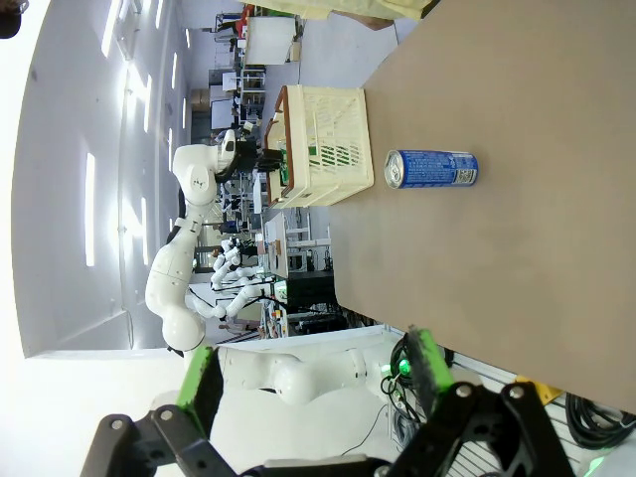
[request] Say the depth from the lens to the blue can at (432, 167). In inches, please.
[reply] It's roughly 18.2 inches from the lens.
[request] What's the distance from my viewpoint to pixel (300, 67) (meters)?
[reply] Roughly 4.595 meters.
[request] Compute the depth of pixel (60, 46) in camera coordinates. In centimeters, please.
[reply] Approximately 207.9 centimeters.
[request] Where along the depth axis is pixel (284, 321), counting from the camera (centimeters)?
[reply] I'd say 300.8 centimeters.
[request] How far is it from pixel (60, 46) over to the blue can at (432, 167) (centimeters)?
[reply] My estimate is 321.6 centimeters.
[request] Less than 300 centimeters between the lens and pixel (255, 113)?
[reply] no
